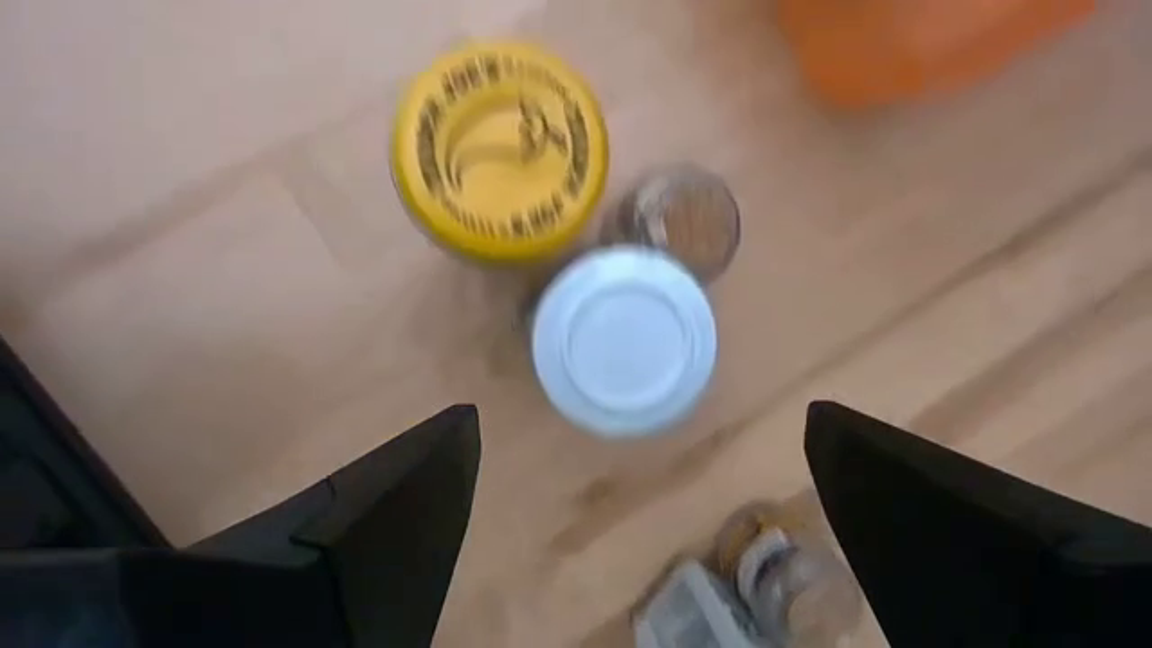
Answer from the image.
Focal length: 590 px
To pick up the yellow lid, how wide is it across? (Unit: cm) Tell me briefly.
About 4.7 centimetres across.
